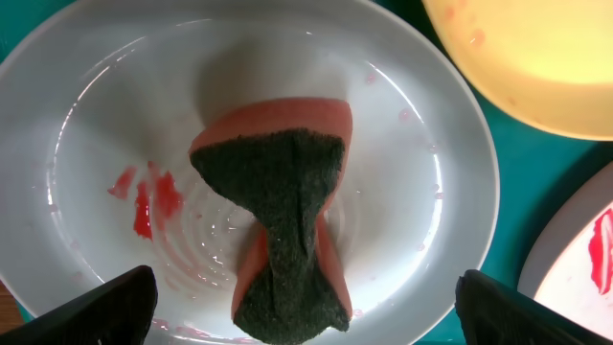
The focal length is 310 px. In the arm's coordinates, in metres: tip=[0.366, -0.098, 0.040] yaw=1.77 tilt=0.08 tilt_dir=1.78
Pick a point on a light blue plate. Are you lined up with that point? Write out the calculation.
Light blue plate: at (402, 193)
Where the gripper would land: (302, 257)
Offset right in the picture ≈ 0.046 m
Offset up in the picture ≈ 0.006 m
Picture right, in the arm's axes = (cos(yaw), sin(yaw)) = (cos(1.77), sin(1.77)) = (-0.198, 0.980)
Picture up, in the arm's axes = (-sin(yaw), cos(yaw)) = (-0.980, -0.198)
Move = offset right × picture right + offset up × picture up = 0.046 × (-0.198, 0.980) + 0.006 × (-0.980, -0.198) = (-0.015, 0.044) m
New position = tip + move = (0.366, -0.098) + (-0.015, 0.044) = (0.351, -0.054) m
Length of the move = √((-0.015)² + 0.044²) = 0.046 m
Lined up (within 0.02 m)? 0.046 ≥ 0.02, so no
